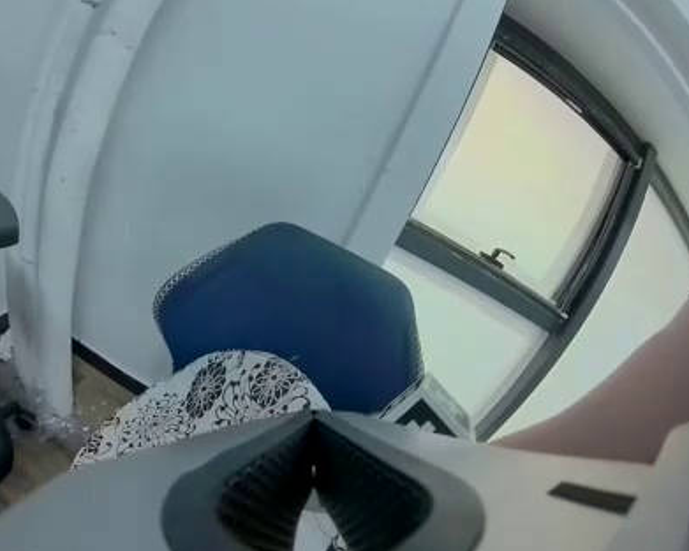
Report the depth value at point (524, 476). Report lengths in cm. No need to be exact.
5 cm
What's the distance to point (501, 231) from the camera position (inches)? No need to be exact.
37 in
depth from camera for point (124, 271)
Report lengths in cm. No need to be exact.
62 cm
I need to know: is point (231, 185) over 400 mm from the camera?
yes
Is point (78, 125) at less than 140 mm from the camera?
no
